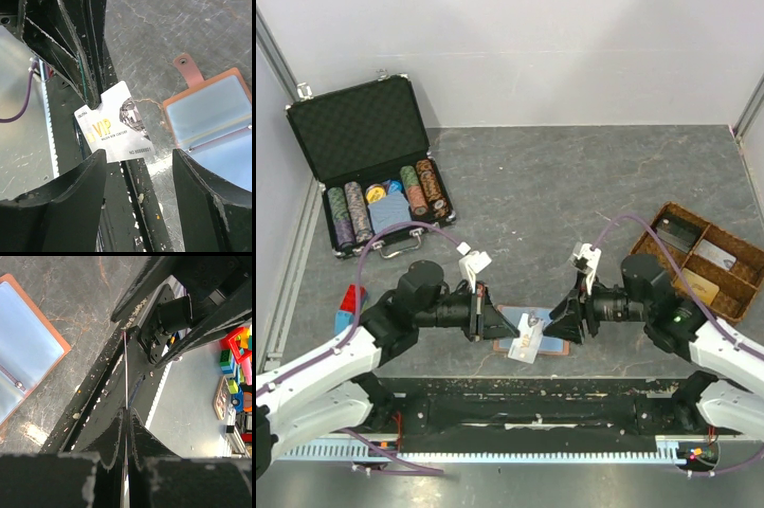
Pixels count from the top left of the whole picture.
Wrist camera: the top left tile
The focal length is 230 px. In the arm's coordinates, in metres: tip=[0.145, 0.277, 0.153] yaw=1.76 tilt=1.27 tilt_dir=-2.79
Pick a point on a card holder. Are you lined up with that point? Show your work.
Card holder: pixel (230, 141)
Where the gripper would land if lowered vertically: (143, 154)
Error right in the image: about 0.046 m
Error up in the image: about 0.036 m
Image right, in the arm's axes = (cos(yaw), sin(yaw)) = (cos(1.76), sin(1.76)) = (-0.188, 0.982)
Image up, in the arm's axes = (-sin(yaw), cos(yaw)) = (-0.982, -0.188)
Move = error right * image right + error up * image up = 0.046 * (-0.188, 0.982) + 0.036 * (-0.982, -0.188) = (-0.044, 0.038) m
Goal = tip + move = (0.145, 0.277) + (-0.044, 0.038) = (0.101, 0.315) m
Length of the move = sqrt((-0.044)^2 + 0.038^2) = 0.058 m
Lined up (within 0.02 m)? 0.058 >= 0.02, so no
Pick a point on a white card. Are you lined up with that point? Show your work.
White card: pixel (116, 126)
Where the gripper would land if lowered vertically: (143, 154)
Error right in the image: about -0.020 m
Error up in the image: about 0.022 m
Image right, in the arm's axes = (cos(yaw), sin(yaw)) = (cos(1.76), sin(1.76)) = (-0.188, 0.982)
Image up, in the arm's axes = (-sin(yaw), cos(yaw)) = (-0.982, -0.188)
Move = error right * image right + error up * image up = -0.020 * (-0.188, 0.982) + 0.022 * (-0.982, -0.188) = (-0.018, -0.024) m
Goal = tip + move = (0.145, 0.277) + (-0.018, -0.024) = (0.127, 0.253) m
Length of the move = sqrt((-0.018)^2 + (-0.024)^2) = 0.030 m
Lined up (within 0.02 m)? 0.030 >= 0.02, so no
